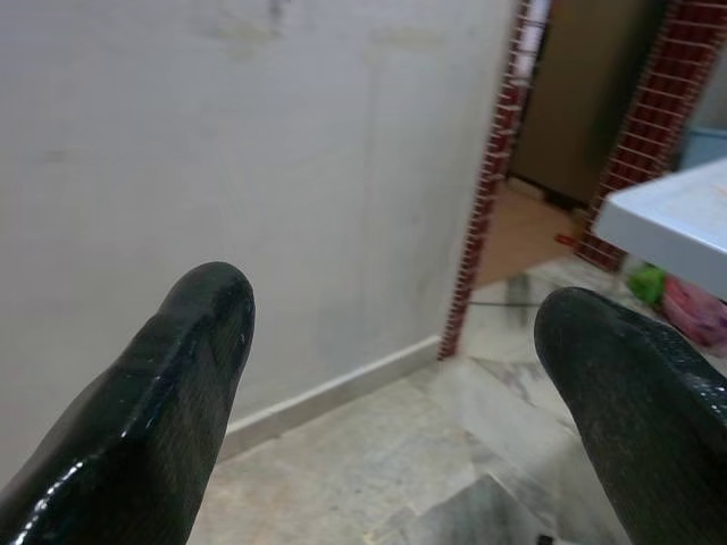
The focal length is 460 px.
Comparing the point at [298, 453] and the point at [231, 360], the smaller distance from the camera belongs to the point at [231, 360].
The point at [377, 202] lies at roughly 90.3 cm from the camera.
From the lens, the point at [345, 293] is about 97.0 cm away.
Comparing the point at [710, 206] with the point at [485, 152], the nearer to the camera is the point at [710, 206].
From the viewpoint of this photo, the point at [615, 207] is 48.4 cm away.
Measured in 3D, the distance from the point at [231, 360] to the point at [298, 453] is 101.6 cm.
